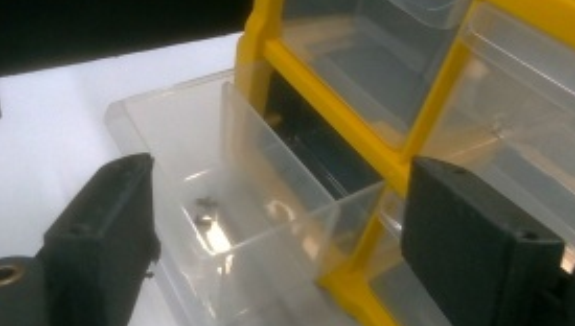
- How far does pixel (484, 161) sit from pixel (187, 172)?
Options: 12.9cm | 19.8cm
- 19.8cm
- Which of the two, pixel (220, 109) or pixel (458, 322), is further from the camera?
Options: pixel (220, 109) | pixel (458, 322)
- pixel (220, 109)
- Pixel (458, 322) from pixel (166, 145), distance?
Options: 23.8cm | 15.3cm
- 23.8cm
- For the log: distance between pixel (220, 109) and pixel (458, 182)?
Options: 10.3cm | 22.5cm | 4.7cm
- 22.5cm
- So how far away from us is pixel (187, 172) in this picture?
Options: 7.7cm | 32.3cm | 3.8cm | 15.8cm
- 32.3cm
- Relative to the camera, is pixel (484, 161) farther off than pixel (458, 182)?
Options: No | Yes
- Yes
